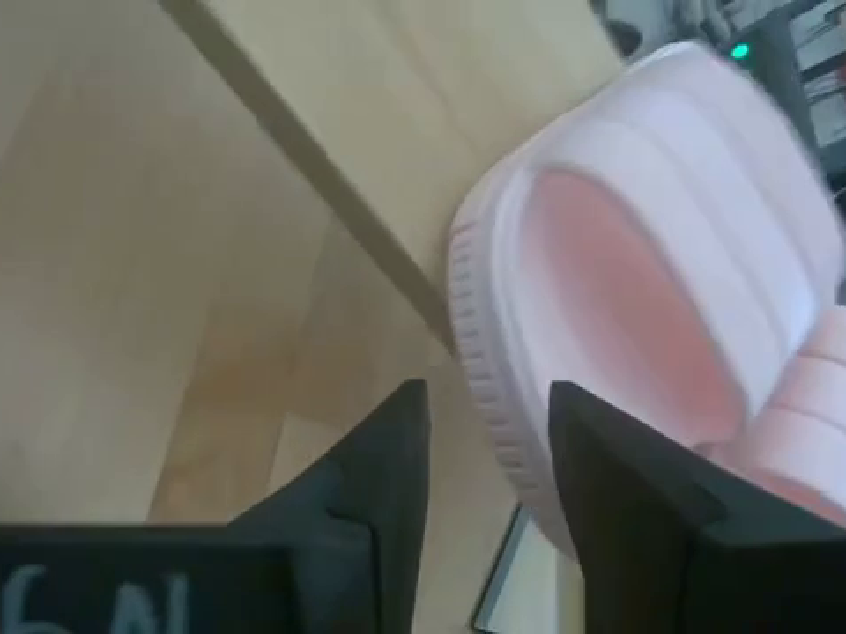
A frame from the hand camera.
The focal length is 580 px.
Operator: How far is the pale pink wide-strap slide at (649,252) in front of your fingers, counting only the gripper's forward direction (centimetres)? Tell me briefly.
Robot: Approx. 3.8 cm.
Operator: You're trying to reach the pale pink wide-strap slide at (649,252). Move left or right? Tell me briefly.
Robot: Right, no doubt.
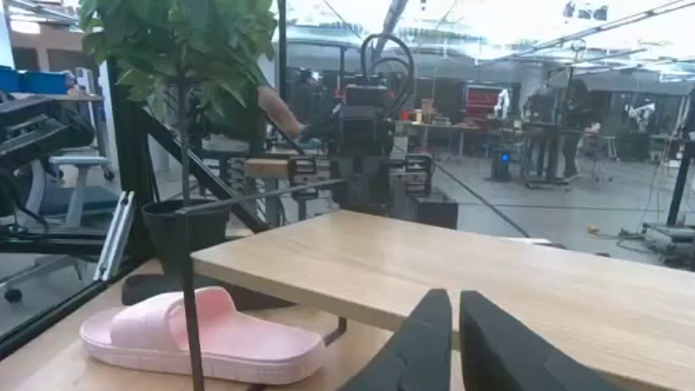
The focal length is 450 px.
Operator: How far is the pink slide at (259,351) in front of your fingers, counting only the gripper's forward direction (centimetres)? Tell me briefly.
Robot: Approx. 27.1 cm.
Operator: You're trying to reach the pink strap at (148,323). Move left or right? Tell me briefly.
Robot: Left, no doubt.
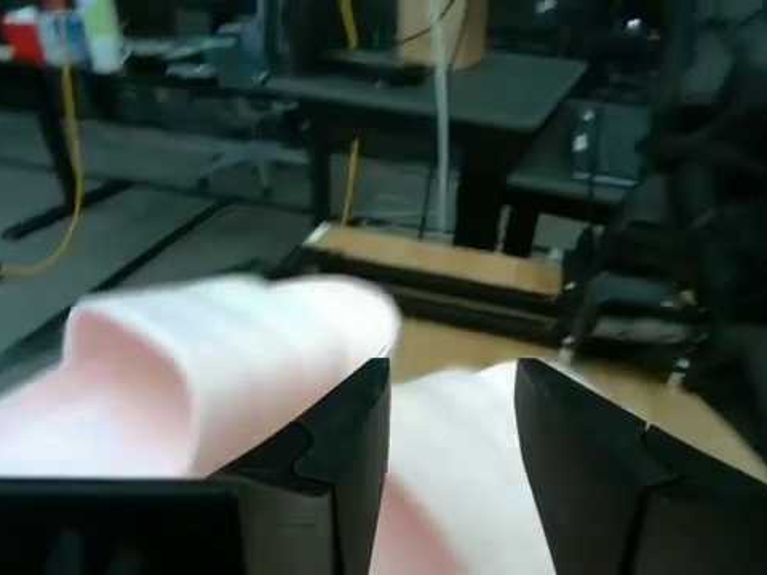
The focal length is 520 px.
Operator: How far is the pale pink wide-strap slide at (203,360) in front of your fingers, counting only the gripper's forward direction (centimetres)? Tell me briefly.
Robot: Approx. 6.3 cm.
Operator: You're trying to reach the pale pink wide-strap slide at (203,360). Move left or right? Tell me briefly.
Robot: Left, no doubt.
